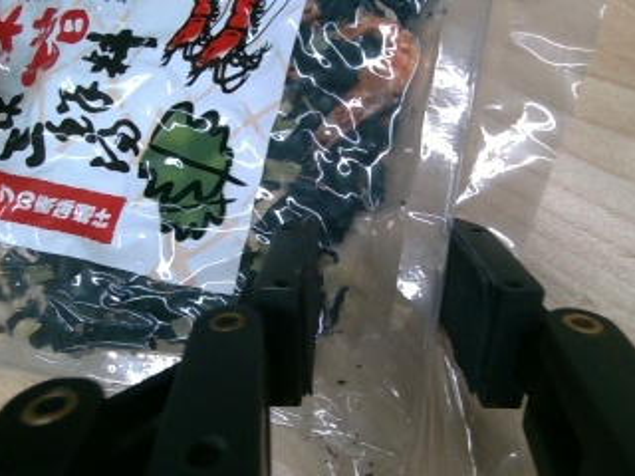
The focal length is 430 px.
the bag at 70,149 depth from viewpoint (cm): 11.9
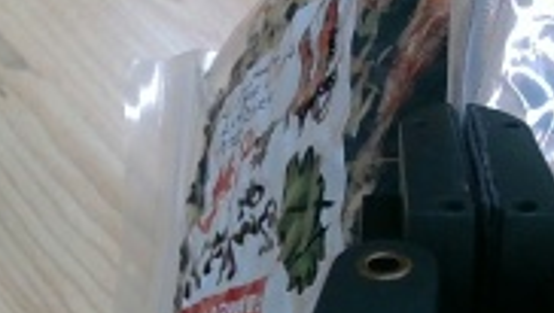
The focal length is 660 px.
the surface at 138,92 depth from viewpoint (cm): 39.6
